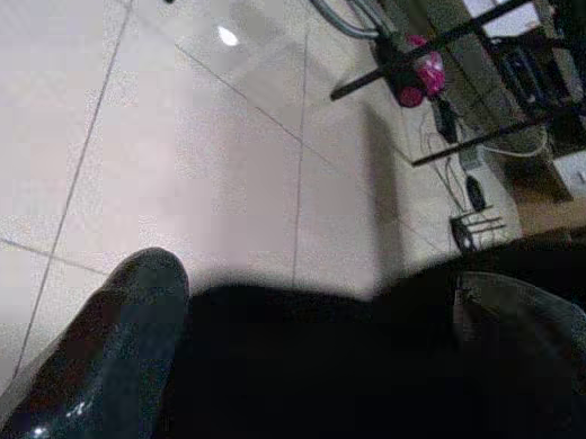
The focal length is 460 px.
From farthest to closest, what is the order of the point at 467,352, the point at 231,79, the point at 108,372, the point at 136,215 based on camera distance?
the point at 231,79 > the point at 136,215 > the point at 467,352 > the point at 108,372

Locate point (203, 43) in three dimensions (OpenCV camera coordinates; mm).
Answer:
(-203, -399, 1035)

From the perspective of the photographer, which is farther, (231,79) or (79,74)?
(231,79)

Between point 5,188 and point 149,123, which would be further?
point 149,123

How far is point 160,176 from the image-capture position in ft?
2.791

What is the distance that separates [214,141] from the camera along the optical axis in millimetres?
984

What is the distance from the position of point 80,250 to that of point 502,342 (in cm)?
71.7

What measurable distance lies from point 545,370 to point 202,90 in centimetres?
99.8

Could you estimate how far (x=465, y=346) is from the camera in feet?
0.299

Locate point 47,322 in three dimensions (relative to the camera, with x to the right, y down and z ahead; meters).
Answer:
(-0.347, 0.146, 0.632)

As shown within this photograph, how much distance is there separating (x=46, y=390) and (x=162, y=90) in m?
0.917

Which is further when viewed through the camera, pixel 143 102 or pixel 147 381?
pixel 143 102

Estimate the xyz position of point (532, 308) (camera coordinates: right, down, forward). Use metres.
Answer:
(0.043, 0.016, 0.081)

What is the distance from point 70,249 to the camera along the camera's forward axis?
26.91 inches

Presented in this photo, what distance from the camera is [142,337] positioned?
73 millimetres

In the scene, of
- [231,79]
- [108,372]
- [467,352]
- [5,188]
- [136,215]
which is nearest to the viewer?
[108,372]

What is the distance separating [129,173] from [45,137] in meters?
0.147

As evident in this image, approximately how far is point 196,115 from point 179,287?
913mm

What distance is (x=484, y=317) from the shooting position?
3.46 inches

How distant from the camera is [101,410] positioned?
0.061 metres

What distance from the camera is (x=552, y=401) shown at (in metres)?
0.067

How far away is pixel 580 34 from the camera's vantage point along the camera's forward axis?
101.0 centimetres

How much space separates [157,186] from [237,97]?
1.166 feet
